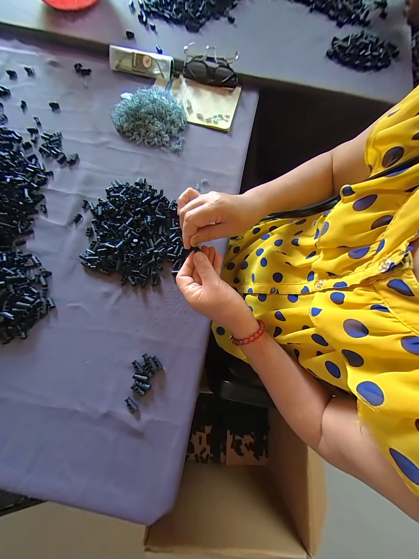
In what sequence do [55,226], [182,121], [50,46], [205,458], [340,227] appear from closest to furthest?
[340,227], [55,226], [182,121], [50,46], [205,458]

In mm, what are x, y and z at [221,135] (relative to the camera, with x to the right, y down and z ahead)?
(27, -337, 423)

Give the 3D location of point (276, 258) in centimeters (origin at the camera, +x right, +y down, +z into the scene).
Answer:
(12.1, -3.8, 32.9)

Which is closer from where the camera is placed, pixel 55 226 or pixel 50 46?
pixel 55 226

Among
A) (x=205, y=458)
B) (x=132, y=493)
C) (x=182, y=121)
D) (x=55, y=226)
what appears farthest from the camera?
(x=205, y=458)

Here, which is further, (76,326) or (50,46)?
(50,46)

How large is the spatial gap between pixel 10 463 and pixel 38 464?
0.05m

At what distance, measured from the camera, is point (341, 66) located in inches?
18.34

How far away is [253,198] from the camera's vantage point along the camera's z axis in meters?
0.28

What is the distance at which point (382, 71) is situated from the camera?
467 millimetres

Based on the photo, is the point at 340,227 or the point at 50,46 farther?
the point at 50,46

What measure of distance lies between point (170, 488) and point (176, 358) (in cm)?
18.3

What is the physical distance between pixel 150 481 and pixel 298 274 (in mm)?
393

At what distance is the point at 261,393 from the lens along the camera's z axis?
0.33m

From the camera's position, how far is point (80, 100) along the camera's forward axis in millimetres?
428

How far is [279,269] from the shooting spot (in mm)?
320

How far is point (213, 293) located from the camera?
9.70 inches

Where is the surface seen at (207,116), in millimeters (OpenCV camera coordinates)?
(-4, -387, 431)

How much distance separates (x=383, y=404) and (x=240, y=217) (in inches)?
8.93

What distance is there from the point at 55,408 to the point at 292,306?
16.53 inches

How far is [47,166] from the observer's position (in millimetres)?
390

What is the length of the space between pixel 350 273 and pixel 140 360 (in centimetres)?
32.9

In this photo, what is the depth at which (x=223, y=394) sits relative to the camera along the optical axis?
32.9 cm
